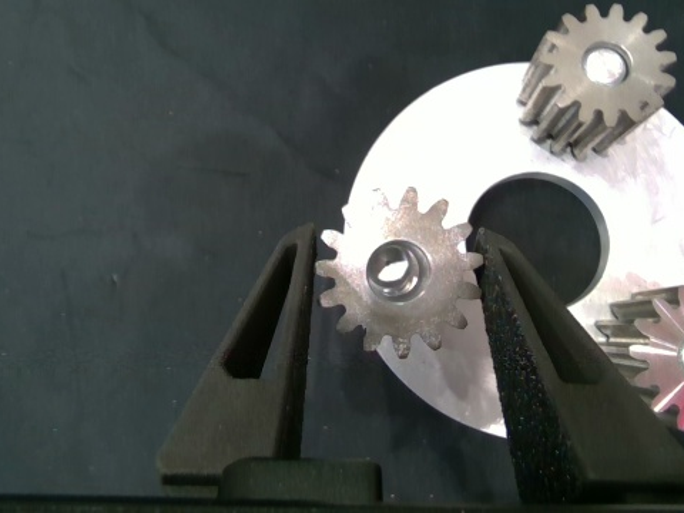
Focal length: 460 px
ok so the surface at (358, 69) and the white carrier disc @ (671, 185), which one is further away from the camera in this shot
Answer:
That would be the surface at (358, 69).
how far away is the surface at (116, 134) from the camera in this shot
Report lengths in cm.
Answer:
Roughly 19.1 cm.
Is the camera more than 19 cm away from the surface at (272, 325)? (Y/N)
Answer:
N
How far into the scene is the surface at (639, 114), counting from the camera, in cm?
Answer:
About 13.7 cm from the camera.
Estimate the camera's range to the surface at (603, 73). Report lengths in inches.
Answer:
Looks like 5.6 in.
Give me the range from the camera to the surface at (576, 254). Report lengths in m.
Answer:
I'd estimate 0.166 m.
